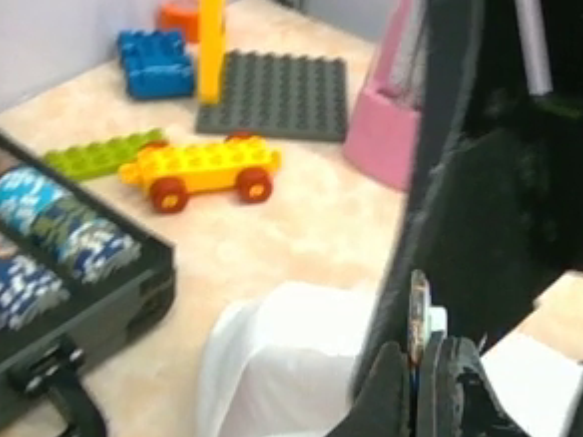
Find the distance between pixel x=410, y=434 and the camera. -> I'd say 105 mm.
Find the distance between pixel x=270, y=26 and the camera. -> I'd say 907 mm.
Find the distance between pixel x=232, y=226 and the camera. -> I'd say 656 mm.
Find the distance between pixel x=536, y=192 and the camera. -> I'd say 208 mm.
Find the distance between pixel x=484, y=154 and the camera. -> I'd say 193 mm.
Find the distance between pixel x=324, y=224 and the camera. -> I'd say 663 mm.
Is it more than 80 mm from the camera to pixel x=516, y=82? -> Yes.
